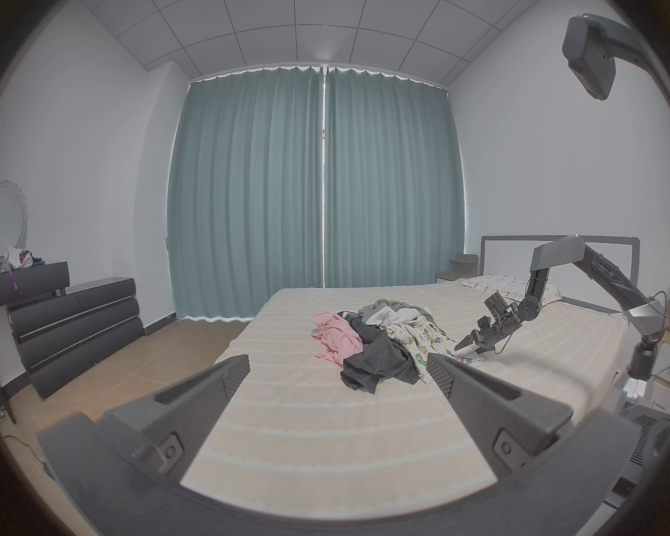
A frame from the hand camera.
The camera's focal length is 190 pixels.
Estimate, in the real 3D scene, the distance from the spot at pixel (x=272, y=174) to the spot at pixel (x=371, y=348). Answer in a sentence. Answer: The distance of the spot at pixel (x=272, y=174) from the spot at pixel (x=371, y=348) is about 1.76 meters.
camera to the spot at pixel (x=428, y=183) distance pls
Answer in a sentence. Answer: From the lens, the spot at pixel (x=428, y=183) is about 1.80 meters away.
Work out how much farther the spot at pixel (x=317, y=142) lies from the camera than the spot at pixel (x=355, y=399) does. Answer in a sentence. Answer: The depth offset of the spot at pixel (x=317, y=142) relative to the spot at pixel (x=355, y=399) is 1.25 meters.
